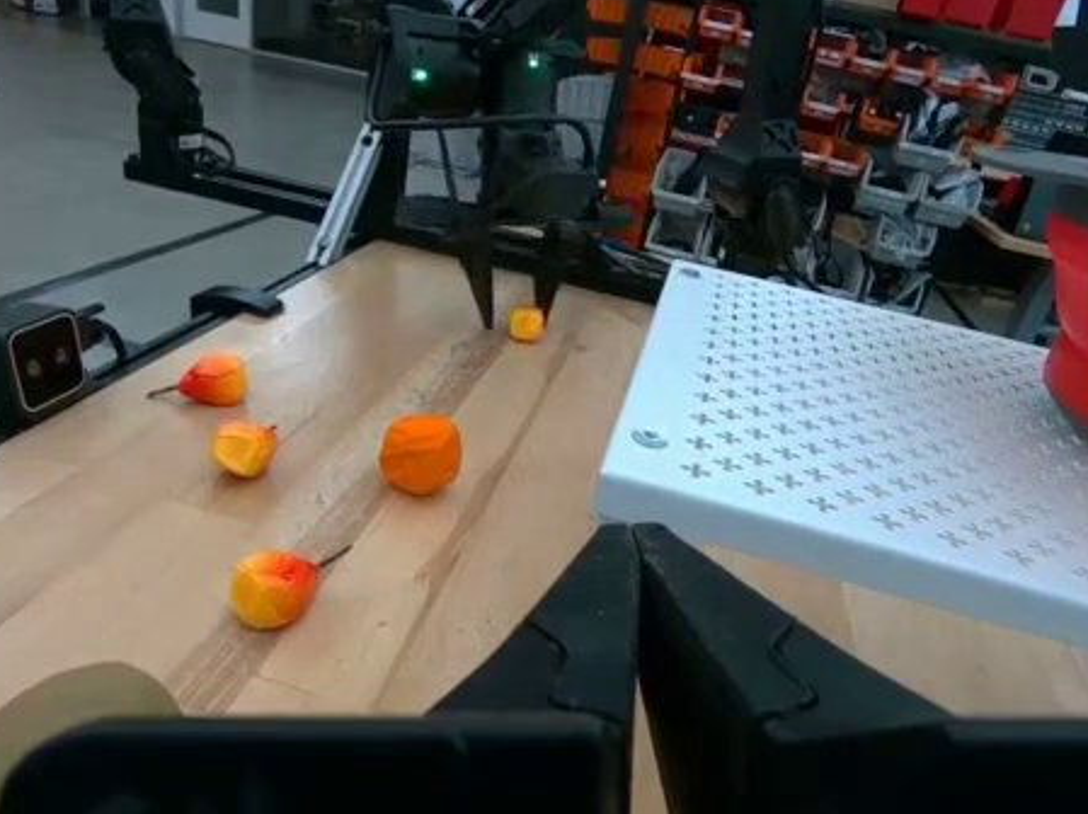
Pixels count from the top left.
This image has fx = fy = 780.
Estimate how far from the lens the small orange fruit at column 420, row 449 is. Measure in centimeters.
39.1 cm
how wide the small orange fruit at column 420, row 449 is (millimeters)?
40 mm
